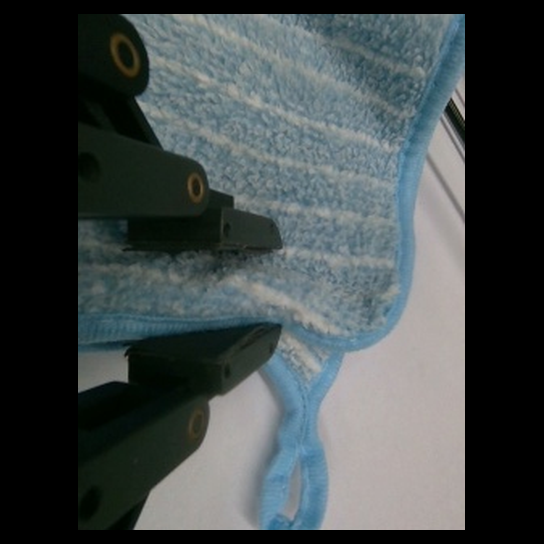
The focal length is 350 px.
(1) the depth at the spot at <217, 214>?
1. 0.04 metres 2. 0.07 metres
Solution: 2. 0.07 metres
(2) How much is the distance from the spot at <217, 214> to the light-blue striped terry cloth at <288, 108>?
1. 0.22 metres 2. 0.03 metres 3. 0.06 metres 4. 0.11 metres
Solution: 3. 0.06 metres
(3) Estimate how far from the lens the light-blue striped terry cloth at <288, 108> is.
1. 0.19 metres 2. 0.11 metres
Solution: 2. 0.11 metres
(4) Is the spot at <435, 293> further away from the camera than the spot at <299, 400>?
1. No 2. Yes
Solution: 2. Yes
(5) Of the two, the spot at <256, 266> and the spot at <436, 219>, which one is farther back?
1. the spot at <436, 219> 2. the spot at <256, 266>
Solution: 1. the spot at <436, 219>
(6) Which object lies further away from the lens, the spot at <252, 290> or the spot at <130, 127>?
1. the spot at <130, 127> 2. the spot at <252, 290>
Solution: 2. the spot at <252, 290>
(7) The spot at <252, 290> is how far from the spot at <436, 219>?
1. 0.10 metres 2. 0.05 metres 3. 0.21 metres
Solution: 1. 0.10 metres
